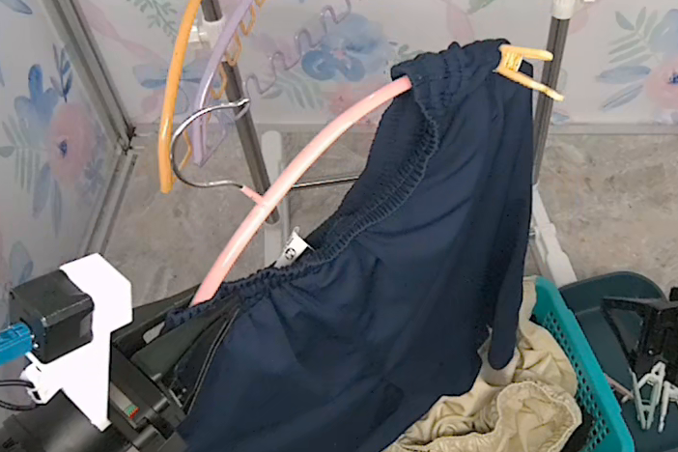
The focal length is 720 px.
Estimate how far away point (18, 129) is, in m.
0.98
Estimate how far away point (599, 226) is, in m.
1.11
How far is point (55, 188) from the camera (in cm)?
107.6
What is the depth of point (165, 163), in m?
0.68
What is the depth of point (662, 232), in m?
1.10
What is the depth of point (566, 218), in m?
1.12
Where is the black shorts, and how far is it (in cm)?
(579, 446), 81.5 cm
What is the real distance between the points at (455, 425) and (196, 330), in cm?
43.1
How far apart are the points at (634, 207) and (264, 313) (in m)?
0.78
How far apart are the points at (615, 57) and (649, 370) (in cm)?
67.5
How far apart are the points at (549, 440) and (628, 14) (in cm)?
65.5
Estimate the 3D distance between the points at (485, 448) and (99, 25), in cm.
85.0
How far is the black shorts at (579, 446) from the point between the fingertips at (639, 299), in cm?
21.9
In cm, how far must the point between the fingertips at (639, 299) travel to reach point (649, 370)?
9.4
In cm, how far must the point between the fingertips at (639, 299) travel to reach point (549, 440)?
20.6
